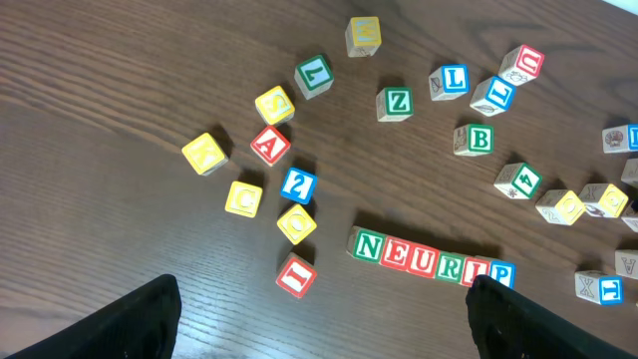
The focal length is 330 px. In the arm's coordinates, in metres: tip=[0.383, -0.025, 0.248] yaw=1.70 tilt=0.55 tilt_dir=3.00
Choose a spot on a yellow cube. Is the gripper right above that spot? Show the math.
Yellow cube: pixel (295, 223)
Spot straight below the gripper: (282, 230)
Gap right in the image ≈ 0.013 m
Gap up in the image ≈ 0.006 m
Image right, in the arm's axes = (cos(yaw), sin(yaw)) = (cos(1.70), sin(1.70)) = (-0.129, 0.992)
Image up, in the arm's axes = (-sin(yaw), cos(yaw)) = (-0.992, -0.129)
Move = gap right × image right + gap up × image up = 0.013 × (-0.129, 0.992) + 0.006 × (-0.992, -0.129) = (-0.008, 0.012) m
Target = tip + move = (0.383, -0.025) + (-0.008, 0.012) = (0.375, -0.013) m
Length of the move = √((-0.008)² + 0.012²) = 0.014 m
Lined up (within 0.02 m)? 0.014 < 0.02, so yes
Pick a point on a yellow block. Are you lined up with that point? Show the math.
Yellow block: pixel (244, 194)
Spot straight below the gripper: (282, 230)
Gap right in the image ≈ -0.037 m
Gap up in the image ≈ 0.033 m
Image right, in the arm's axes = (cos(yaw), sin(yaw)) = (cos(1.70), sin(1.70)) = (-0.129, 0.992)
Image up, in the arm's axes = (-sin(yaw), cos(yaw)) = (-0.992, -0.129)
Move = gap right × image right + gap up × image up = -0.037 × (-0.129, 0.992) + 0.033 × (-0.992, -0.129) = (-0.028, -0.041) m
Target = tip + move = (0.383, -0.025) + (-0.028, -0.041) = (0.355, -0.066) m
Length of the move = √((-0.028)² + (-0.041)²) = 0.050 m
Lined up (within 0.02 m)? 0.050 ≥ 0.02, so no
